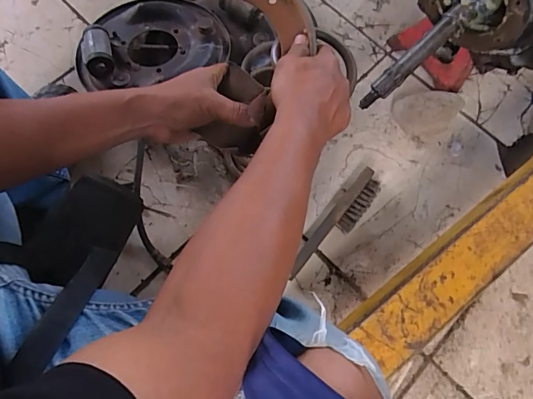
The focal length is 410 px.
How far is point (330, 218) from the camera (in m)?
0.702
